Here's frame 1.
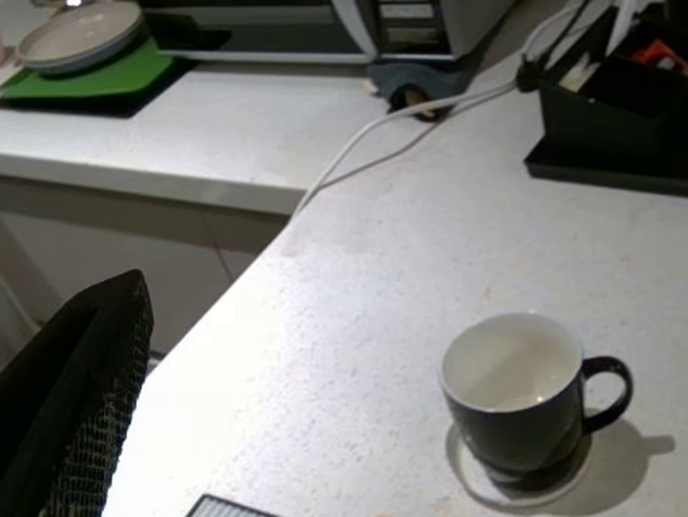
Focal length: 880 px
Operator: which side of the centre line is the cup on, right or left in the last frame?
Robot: right
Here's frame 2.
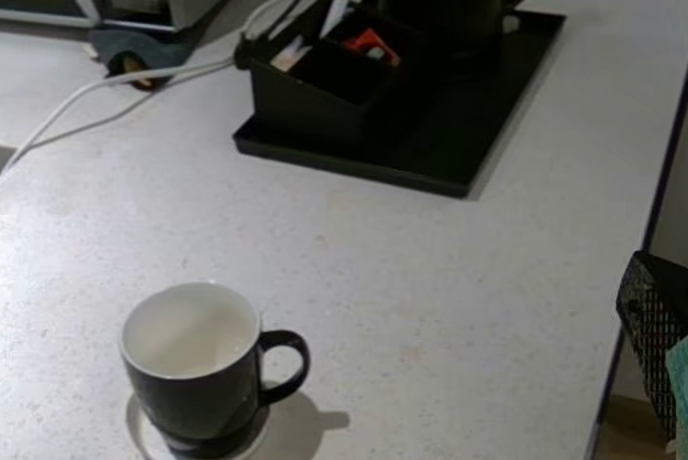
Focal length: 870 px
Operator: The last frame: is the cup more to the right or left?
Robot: left
